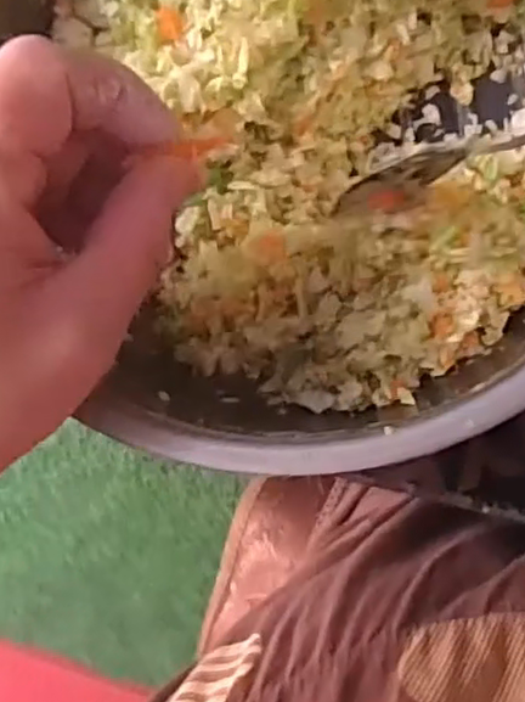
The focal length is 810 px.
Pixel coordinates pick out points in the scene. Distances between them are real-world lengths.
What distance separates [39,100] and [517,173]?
178 millimetres

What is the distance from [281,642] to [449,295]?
0.404ft

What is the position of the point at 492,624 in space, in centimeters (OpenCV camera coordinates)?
(6.9, 8.1, 23.8)

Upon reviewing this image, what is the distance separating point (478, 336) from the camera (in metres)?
0.272

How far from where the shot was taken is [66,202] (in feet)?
0.793

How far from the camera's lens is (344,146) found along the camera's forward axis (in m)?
0.310

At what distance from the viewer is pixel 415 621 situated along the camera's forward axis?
0.240 meters

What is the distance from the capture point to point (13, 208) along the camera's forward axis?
184 millimetres

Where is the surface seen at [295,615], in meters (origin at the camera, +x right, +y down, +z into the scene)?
(0.011, 0.084, 0.261)

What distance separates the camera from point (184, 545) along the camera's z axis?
1127mm

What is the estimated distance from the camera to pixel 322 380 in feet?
0.908

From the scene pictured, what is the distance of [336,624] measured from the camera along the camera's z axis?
24.5 centimetres

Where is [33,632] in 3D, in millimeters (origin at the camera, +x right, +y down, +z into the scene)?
(-315, 389, 1153)

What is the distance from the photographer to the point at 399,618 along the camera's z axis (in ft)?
0.792
